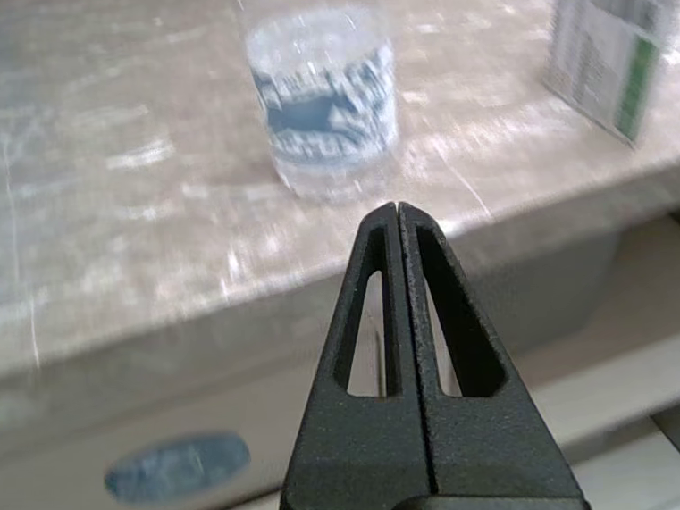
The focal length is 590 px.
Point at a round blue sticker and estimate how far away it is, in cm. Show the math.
Location: (175, 467)
Edge pixels: (108, 491), (247, 445)
Size in pixels = sqrt((247 - 108)^2 + (491 - 445)^2) = 146 px
Real size: about 9.8 cm
Distance from the camera = focal length * real size / size in pixels = 590 * 9.8 / 146 = 39.6 cm
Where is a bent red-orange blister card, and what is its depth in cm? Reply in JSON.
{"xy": [611, 50], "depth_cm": 30.3}
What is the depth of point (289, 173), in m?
0.306
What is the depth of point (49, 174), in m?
0.366
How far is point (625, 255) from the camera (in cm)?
82.1
